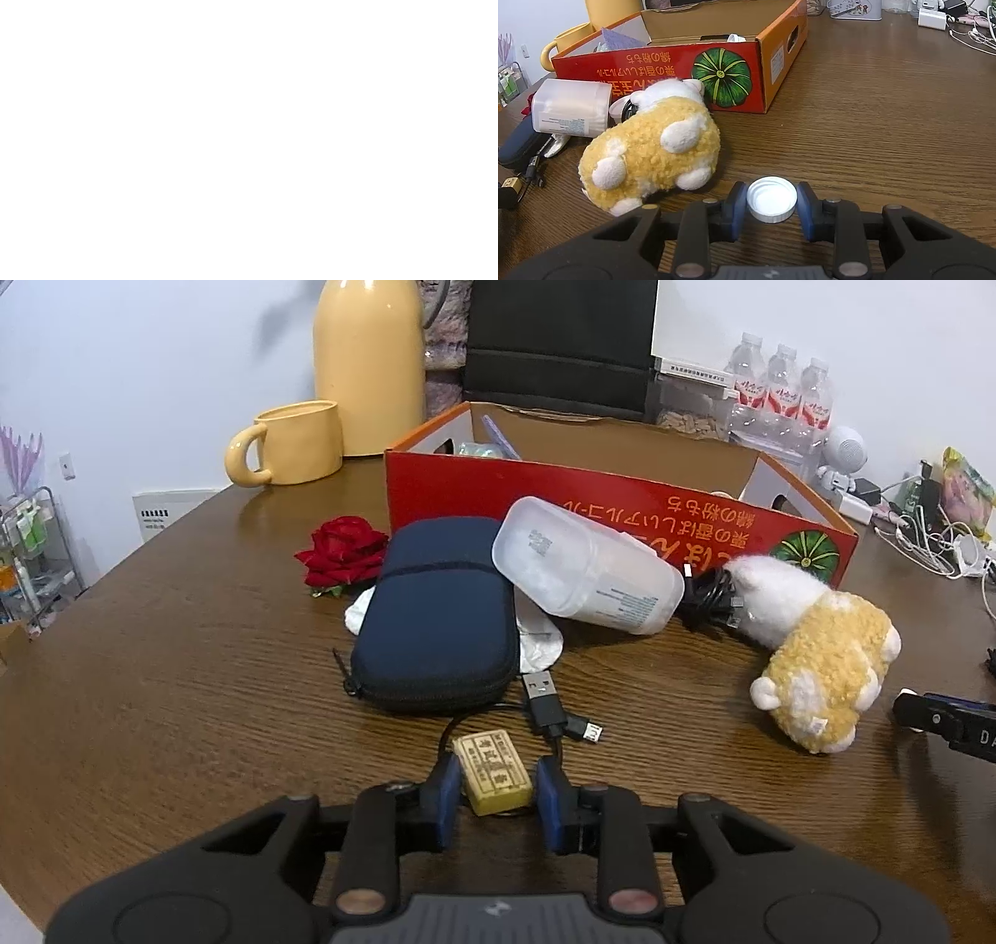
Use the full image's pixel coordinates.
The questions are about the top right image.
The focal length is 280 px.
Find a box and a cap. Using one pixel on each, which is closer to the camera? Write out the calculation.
Box: pixel (684, 69), depth ≈ 24.8 cm
Cap: pixel (772, 198), depth ≈ 13.8 cm
Compare the depths: 13.8 < 24.8
Closer: cap
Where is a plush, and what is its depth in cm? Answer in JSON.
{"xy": [651, 148], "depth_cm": 15.6}
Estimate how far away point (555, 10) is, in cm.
90.8
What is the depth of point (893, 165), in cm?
18.8
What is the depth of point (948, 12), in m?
0.497
